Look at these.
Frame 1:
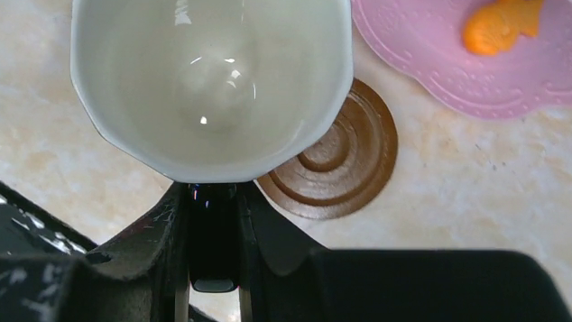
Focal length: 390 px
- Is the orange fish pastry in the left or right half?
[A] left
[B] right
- [B] right
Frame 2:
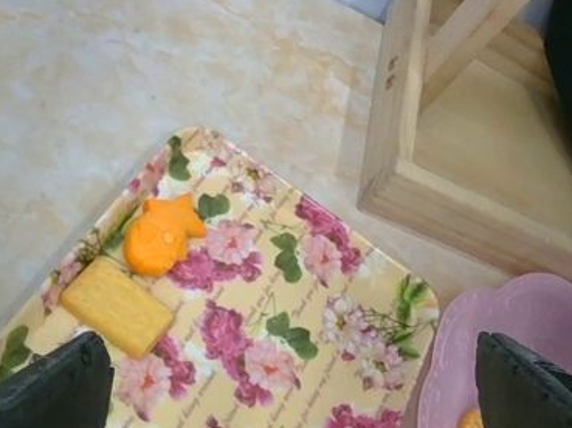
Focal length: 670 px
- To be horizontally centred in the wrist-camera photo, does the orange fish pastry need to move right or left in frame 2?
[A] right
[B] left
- [A] right
